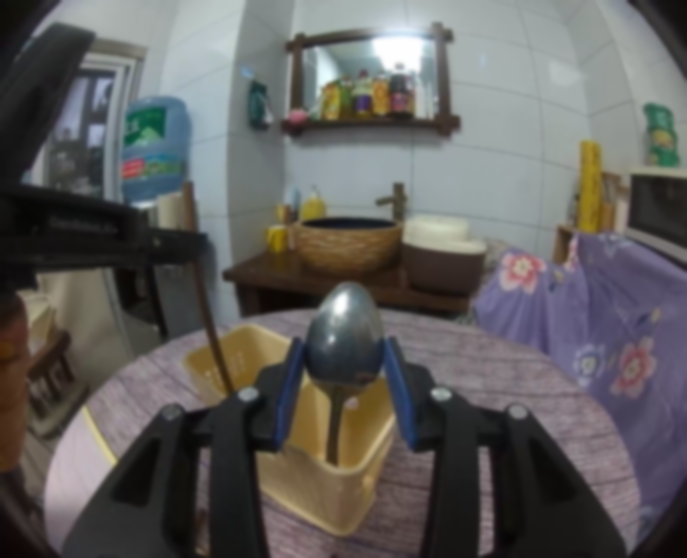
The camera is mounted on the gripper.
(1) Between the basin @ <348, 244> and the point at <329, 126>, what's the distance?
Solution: 616mm
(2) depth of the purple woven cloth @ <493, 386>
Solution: 320mm
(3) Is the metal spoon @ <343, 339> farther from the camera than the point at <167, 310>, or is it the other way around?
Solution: The point at <167, 310>
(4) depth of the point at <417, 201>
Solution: 1045mm
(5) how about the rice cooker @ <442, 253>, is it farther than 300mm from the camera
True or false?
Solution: True
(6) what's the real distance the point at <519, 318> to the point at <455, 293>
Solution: 188mm
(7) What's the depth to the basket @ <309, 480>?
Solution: 112mm
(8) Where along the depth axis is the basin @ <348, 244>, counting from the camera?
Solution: 737mm
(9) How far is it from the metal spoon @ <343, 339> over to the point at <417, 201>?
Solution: 1038mm
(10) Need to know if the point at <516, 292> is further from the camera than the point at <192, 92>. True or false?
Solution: False
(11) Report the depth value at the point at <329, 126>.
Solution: 998mm
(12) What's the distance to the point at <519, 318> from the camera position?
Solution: 560mm
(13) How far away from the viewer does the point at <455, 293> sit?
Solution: 653mm
